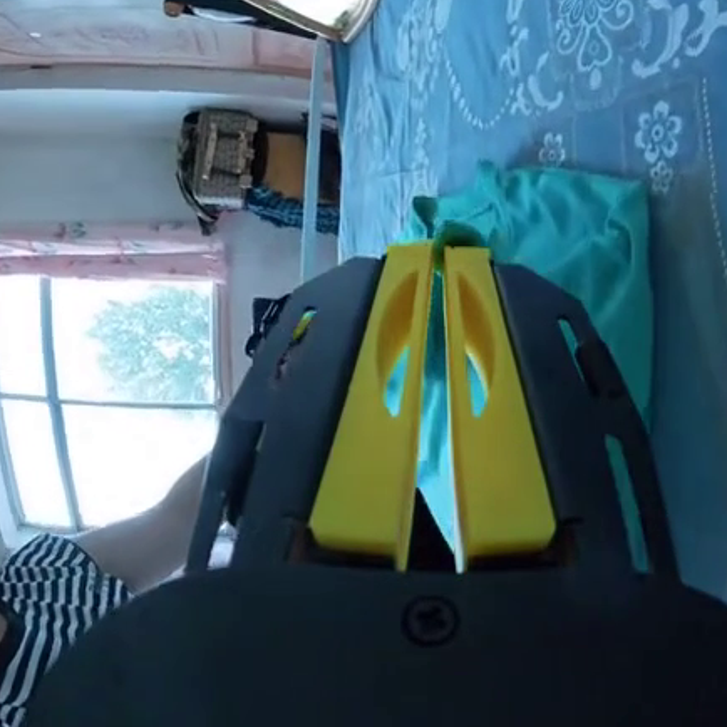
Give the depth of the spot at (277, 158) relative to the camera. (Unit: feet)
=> about 8.5ft
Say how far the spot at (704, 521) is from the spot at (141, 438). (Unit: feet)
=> about 14.2ft
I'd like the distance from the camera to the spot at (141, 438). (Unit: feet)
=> about 13.0ft
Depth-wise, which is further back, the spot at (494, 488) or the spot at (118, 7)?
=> the spot at (118, 7)
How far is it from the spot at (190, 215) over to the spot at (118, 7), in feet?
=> about 6.5ft
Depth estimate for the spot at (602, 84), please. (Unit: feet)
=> about 0.9ft
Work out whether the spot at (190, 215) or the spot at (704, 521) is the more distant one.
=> the spot at (190, 215)
